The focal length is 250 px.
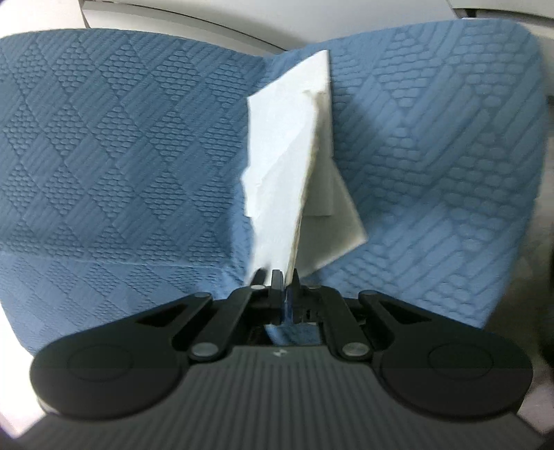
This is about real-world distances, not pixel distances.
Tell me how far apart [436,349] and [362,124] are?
0.690 feet

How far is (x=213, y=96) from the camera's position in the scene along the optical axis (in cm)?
34.7

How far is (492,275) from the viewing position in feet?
0.403

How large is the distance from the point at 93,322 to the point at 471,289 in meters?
0.616

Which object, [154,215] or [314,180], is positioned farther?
[154,215]

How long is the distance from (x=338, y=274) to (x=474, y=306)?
13.4 centimetres

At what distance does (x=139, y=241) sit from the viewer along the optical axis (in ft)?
1.169

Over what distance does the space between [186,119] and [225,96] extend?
0.069m

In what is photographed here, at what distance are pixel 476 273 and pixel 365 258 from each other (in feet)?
0.331

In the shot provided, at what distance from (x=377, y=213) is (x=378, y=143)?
61mm

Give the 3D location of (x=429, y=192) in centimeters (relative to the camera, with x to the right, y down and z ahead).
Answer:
(10.9, -1.5, 16.7)

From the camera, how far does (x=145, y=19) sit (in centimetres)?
30.3

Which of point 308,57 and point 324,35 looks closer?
point 308,57

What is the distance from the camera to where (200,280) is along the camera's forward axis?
49.0 cm

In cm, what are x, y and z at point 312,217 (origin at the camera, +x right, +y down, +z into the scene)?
(3.3, 0.4, 26.9)

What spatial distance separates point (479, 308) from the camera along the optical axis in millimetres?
128

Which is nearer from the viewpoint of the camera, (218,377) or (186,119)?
(218,377)

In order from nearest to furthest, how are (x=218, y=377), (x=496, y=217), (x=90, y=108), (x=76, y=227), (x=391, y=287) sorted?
1. (x=218, y=377)
2. (x=496, y=217)
3. (x=391, y=287)
4. (x=90, y=108)
5. (x=76, y=227)

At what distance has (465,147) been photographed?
0.141 m

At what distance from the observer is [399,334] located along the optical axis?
5.7 cm

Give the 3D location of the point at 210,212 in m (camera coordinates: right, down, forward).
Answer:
(-0.116, -0.001, 0.409)

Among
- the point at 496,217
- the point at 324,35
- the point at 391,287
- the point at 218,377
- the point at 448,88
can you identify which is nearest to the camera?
the point at 218,377

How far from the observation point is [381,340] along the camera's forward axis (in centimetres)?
6.5
